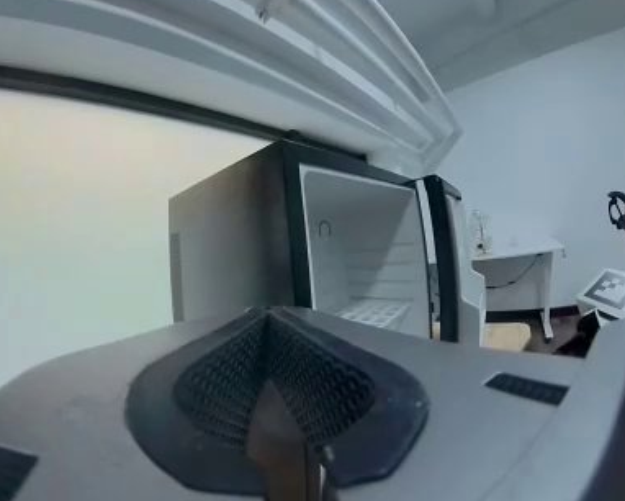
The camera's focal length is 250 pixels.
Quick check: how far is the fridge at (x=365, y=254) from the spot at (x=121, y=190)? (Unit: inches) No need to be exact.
Roughly 34 inches in a straight line.
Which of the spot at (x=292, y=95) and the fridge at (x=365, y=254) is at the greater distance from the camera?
The spot at (x=292, y=95) is deeper.
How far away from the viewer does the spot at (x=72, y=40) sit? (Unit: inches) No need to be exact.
14 inches, roughly.
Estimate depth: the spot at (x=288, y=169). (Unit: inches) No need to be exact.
9 inches from the camera.
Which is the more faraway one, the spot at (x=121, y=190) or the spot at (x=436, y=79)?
My answer is the spot at (x=436, y=79).
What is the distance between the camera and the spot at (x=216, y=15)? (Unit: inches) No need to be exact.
I'd say 24 inches.
